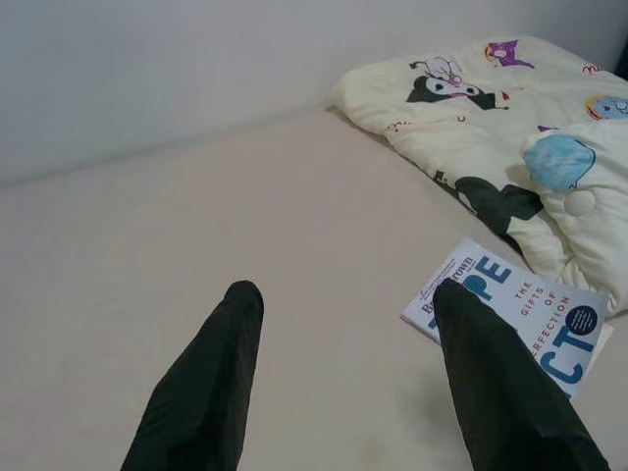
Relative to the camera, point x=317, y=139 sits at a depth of 855 mm.
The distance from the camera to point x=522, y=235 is 551 mm.
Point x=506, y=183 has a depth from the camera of 611 mm.
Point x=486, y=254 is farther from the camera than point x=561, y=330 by 82 mm.
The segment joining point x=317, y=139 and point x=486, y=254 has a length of 456 mm.
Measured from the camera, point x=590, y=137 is 527 mm away.
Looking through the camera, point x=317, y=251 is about 602 mm away.
